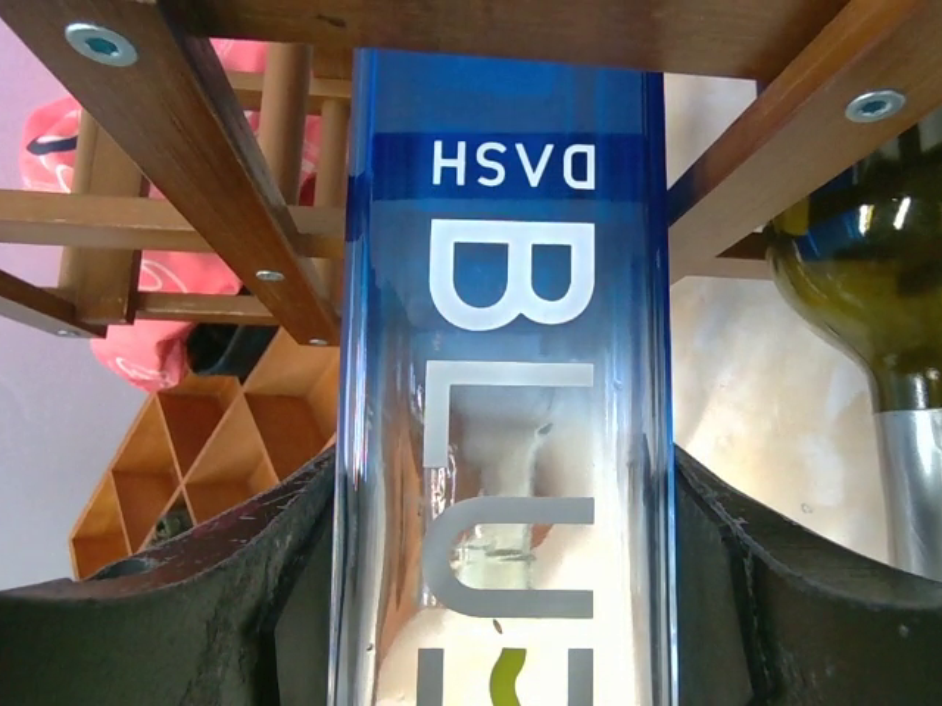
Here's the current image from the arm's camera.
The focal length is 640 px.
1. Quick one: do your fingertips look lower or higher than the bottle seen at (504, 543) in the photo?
Higher.
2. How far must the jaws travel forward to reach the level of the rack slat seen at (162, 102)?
~0.005 m.
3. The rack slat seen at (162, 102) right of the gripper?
No.
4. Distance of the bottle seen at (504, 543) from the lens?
~0.104 m.
